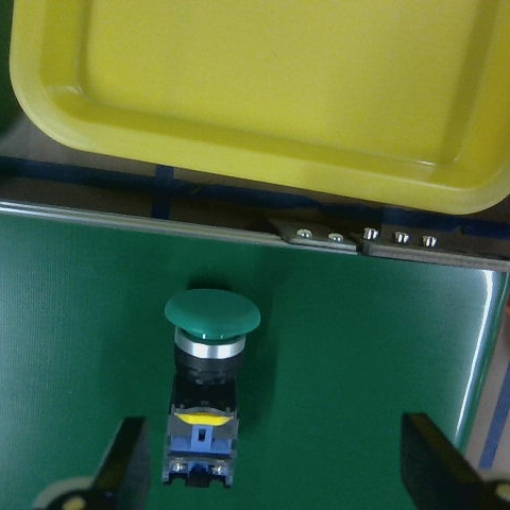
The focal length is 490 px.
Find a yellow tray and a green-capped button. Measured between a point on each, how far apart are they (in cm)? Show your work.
Yellow tray: at (409, 103), depth ≈ 27.1 cm
Green-capped button: at (210, 313), depth ≈ 20.6 cm
Offset in the image plane ≈ 15.1 cm
Depth offset = 27.1 - 20.6 = 6.5 cm
Total distance = √(offset in the image plane² + depth offset²) = √(15.1² + 6.5²) = 16.4 cm
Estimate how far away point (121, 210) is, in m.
0.27
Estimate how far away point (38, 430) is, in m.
0.23
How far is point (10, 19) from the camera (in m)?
0.24
